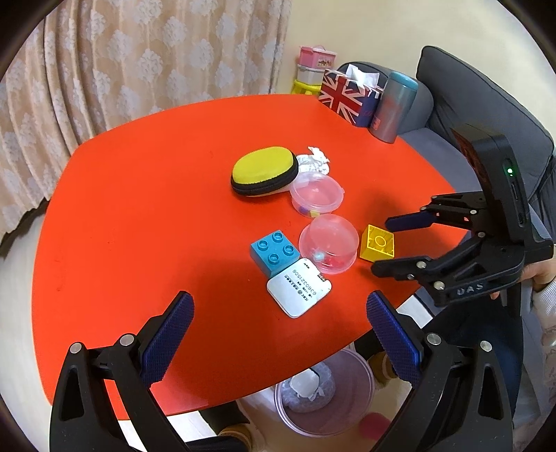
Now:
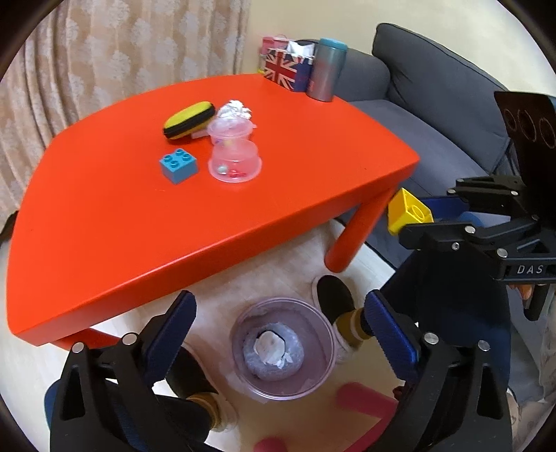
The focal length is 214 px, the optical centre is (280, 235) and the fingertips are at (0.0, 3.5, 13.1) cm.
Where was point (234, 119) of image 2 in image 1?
[317, 177]
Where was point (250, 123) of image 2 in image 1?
[336, 186]
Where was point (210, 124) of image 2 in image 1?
[294, 185]
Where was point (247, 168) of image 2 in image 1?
[345, 256]
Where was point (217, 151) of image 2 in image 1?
[311, 230]
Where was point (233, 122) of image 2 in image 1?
[318, 182]
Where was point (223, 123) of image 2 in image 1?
[308, 184]
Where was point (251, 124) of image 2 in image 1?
[337, 186]
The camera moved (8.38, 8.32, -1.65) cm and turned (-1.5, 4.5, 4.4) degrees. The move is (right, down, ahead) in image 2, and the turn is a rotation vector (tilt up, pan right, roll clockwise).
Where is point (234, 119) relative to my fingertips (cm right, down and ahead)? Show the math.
Same point in image 1: (317, 177)
Lens distortion: too large to triangulate
Depth by eye ≈ 25.9 cm
Right of the camera ≈ -6.3 cm
Down from the camera ≈ -16.0 cm
From the fingertips = (right, down, depth) - fingertips = (-6.3, -16.0, 25.9) - (0.0, 3.5, 13.1) = (-6.3, -19.5, 12.8) cm
Between the fingers? no
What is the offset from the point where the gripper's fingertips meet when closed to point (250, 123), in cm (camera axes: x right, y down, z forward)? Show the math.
Same point in image 1: (336, 186)
Lens distortion: too large to triangulate
Depth by eye ≈ 25.4 cm
Right of the camera ≈ -4.0 cm
Down from the camera ≈ -14.8 cm
From the fingertips = (right, down, depth) - fingertips = (-4.0, -14.8, 25.4) - (0.0, 3.5, 13.1) = (-4.0, -18.3, 12.3) cm
Between the fingers? no
